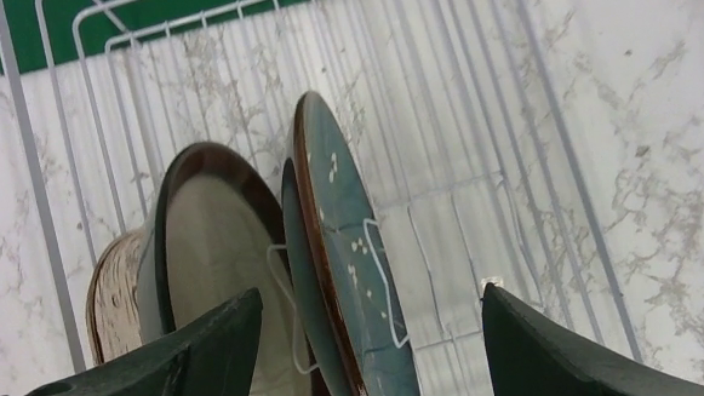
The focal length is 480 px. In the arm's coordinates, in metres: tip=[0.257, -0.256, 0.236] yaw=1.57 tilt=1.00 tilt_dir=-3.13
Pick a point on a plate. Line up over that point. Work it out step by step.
Plate: at (213, 227)
Spot straight below the gripper: (380, 298)
Gap right in the image ≈ -0.086 m
Gap up in the image ≈ 0.039 m
Image right, in the arm's axes = (cos(yaw), sin(yaw)) = (cos(1.57), sin(1.57)) = (0.001, 1.000)
Image up, in the arm's axes = (-sin(yaw), cos(yaw)) = (-1.000, 0.001)
Move = gap right × image right + gap up × image up = -0.086 × (0.001, 1.000) + 0.039 × (-1.000, 0.001) = (-0.039, -0.086) m
Goal = tip + move = (0.257, -0.256) + (-0.039, -0.086) = (0.218, -0.342) m
Length of the move = √((-0.039)² + (-0.086)²) = 0.094 m
Already lined up (within 0.02 m)? 0.094 ≥ 0.02, so no
